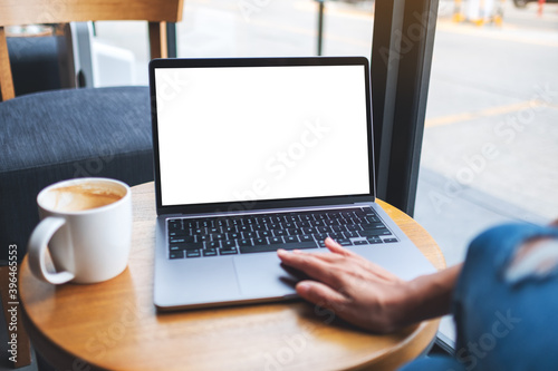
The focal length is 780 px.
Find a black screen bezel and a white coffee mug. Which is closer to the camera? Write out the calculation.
Black screen bezel: at (263, 202), depth ≈ 103.7 cm
White coffee mug: at (82, 231), depth ≈ 85.1 cm
Comparison: 85.1 < 103.7
Answer: white coffee mug
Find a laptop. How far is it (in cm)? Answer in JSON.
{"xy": [263, 175], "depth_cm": 104.2}
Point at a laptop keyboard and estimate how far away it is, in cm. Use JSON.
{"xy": [275, 232], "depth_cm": 97.9}
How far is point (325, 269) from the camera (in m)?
0.866
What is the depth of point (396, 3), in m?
1.274
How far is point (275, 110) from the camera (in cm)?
104.3
